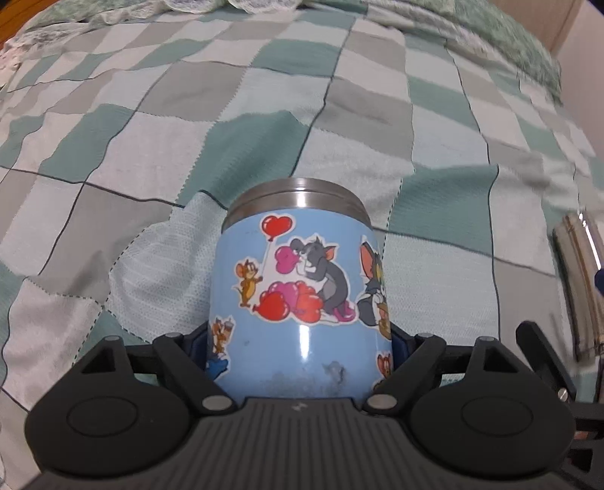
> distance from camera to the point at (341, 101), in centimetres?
The depth is 26.2 cm.
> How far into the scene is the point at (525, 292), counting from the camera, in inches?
Approximately 7.4 in.
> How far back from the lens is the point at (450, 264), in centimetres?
Close to 19.2 cm.
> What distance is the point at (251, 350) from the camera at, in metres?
Depth: 0.086 m.
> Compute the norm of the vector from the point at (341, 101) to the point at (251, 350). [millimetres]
~265 mm
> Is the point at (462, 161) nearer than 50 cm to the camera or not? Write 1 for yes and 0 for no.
1
